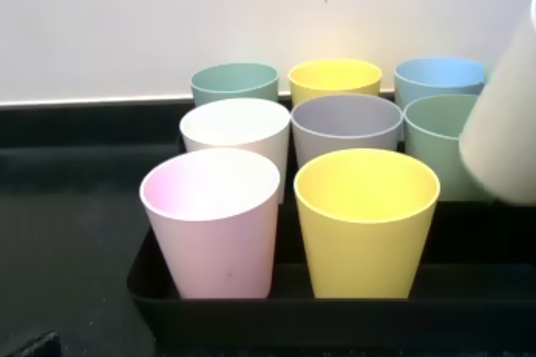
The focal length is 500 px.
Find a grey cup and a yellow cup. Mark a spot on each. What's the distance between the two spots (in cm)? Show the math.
Grey cup: at (342, 121), depth: about 35.8 cm
Yellow cup: at (366, 189), depth: about 28.6 cm
Gap across the image: about 5.2 cm
Depth gap = 35.8 - 28.6 = 7.2 cm
Total distance = sqrt(gap across the image^2 + depth gap^2) = sqrt(5.2^2 + 7.2^2) = 8.9 cm
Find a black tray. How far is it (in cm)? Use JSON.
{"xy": [518, 283], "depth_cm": 31.2}
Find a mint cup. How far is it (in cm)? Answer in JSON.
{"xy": [437, 113], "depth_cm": 34.2}
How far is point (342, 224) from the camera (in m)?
0.23
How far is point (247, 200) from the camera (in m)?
0.28
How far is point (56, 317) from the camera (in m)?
0.32
